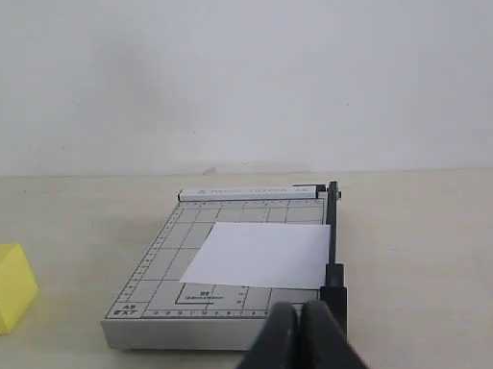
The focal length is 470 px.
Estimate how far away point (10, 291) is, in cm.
43.5
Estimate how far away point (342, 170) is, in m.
0.696
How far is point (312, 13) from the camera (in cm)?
59.1
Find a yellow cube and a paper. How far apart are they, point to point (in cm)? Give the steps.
Yellow cube: pixel (15, 282), depth ≈ 44.4 cm
Paper: pixel (265, 255), depth ≈ 44.8 cm
Difference across the image ≈ 23.2 cm
Depth difference = 44.8 - 44.4 = 0.4 cm
Total distance = √(difference across the image² + depth difference²) = √(23.2² + 0.4²) = 23.2 cm
